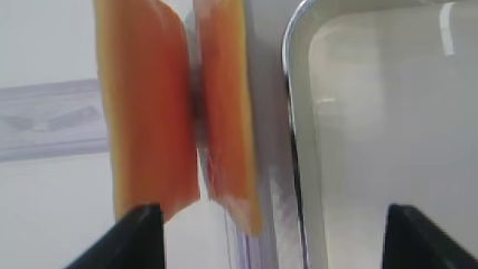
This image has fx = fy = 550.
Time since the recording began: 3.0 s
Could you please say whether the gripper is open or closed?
It is open.

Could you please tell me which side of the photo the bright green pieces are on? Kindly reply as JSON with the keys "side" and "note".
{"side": "left", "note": "The pieces are orange-red, not bright green."}

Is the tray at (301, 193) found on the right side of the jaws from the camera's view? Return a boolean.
true

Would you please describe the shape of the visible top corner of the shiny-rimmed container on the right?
The corner is rounded.

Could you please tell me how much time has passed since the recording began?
3.0 s have passed since the recording began.

